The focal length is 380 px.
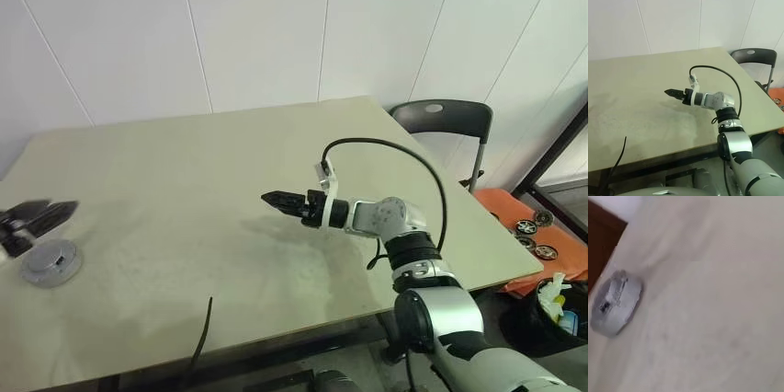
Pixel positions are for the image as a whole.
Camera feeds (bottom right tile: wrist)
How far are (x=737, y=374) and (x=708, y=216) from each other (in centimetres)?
23.1

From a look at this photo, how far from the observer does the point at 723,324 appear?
12.49 inches

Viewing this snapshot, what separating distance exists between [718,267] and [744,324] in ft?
0.310

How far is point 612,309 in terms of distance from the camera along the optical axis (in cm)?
50.3

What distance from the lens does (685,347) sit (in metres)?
0.352

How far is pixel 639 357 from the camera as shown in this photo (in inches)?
16.74

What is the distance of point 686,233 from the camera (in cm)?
48.4

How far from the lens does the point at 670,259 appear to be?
0.488 meters

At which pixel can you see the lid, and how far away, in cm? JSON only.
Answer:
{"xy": [616, 303], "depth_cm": 50.2}

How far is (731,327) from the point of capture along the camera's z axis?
30.4cm

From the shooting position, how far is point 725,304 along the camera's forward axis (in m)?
0.329

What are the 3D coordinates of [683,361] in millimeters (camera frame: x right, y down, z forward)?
(-3, 61, 342)

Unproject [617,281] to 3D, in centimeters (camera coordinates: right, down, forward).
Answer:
(-9.5, -1.6, 51.8)
